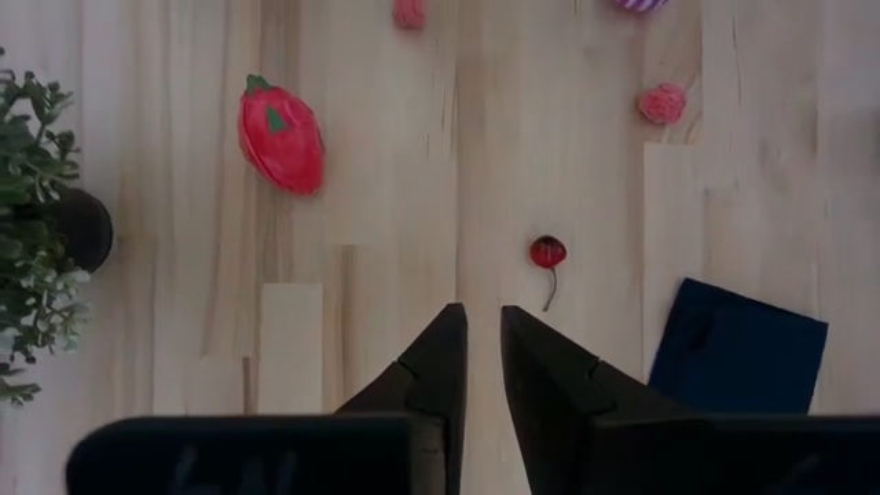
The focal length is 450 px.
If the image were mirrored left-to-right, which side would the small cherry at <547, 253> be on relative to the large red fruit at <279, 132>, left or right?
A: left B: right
A: left
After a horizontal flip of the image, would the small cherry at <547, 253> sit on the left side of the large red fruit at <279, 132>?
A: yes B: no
A: yes
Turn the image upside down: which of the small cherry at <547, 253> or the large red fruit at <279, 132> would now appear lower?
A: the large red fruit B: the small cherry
A: the large red fruit
